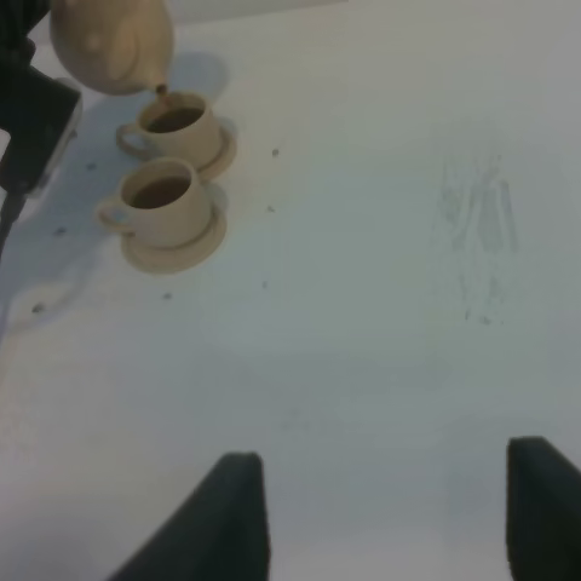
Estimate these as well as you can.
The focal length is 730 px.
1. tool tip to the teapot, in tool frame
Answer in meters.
Left: 0.158 meters / up: 0.042 meters / forward: 0.414 meters.
